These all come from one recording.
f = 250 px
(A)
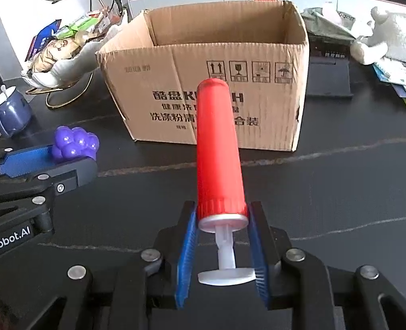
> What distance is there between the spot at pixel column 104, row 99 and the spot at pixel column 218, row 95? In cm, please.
About 38.5 centimetres apart.
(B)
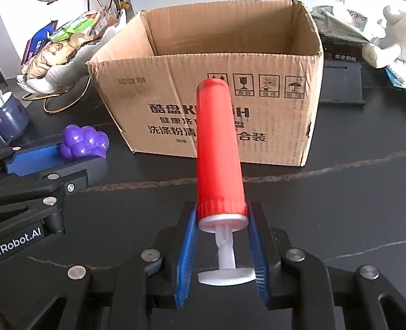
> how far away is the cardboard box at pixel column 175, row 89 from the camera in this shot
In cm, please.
It's about 22.2 centimetres away.
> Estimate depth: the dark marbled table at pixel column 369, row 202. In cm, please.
The depth is 22.9 centimetres.
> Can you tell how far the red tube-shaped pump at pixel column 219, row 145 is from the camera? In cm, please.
Depth: 13.1 centimetres.
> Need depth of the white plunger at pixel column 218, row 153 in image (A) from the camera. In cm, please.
About 12.8 centimetres from the camera.
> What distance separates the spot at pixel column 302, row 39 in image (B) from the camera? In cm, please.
It's about 23.4 centimetres away.
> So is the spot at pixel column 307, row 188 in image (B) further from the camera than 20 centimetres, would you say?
Yes
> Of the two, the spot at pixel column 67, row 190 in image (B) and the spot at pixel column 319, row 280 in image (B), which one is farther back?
I think the spot at pixel column 67, row 190 in image (B).
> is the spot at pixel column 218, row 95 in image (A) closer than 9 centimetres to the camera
No
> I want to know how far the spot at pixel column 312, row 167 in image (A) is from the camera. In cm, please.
Close to 28.1 centimetres.
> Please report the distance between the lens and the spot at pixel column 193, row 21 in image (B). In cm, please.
Its depth is about 29.2 centimetres.
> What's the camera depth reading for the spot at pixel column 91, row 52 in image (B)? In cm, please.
It's 36.7 centimetres away.
